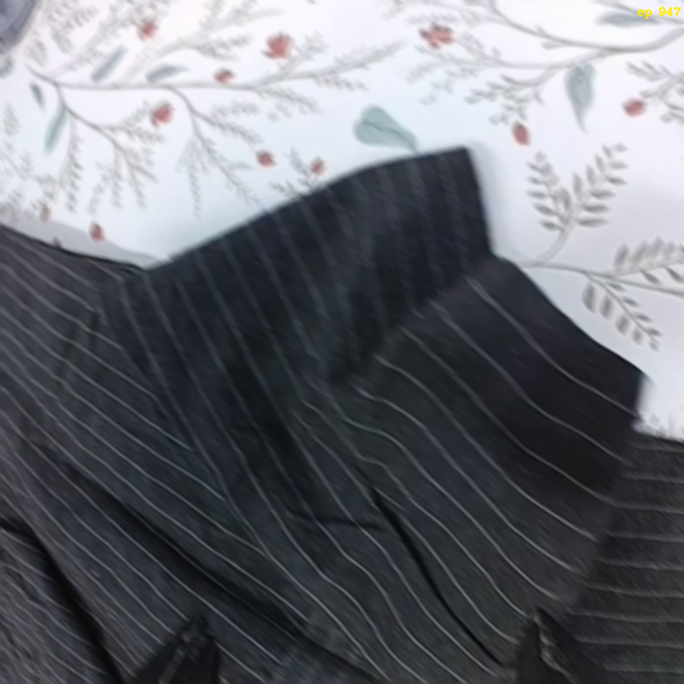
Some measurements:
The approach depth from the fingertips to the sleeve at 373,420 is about 0.108 m.
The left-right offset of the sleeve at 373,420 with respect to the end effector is 0.004 m to the right.
